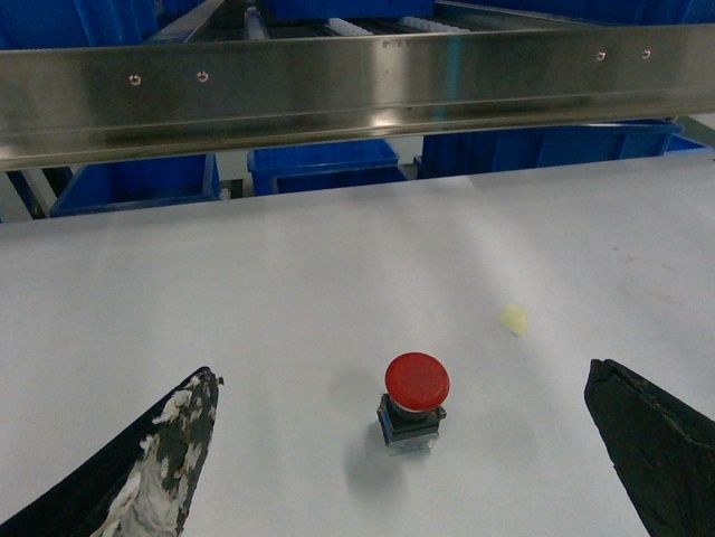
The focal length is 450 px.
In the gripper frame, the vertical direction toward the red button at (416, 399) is down.
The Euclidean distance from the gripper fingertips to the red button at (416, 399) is 0.162 metres.
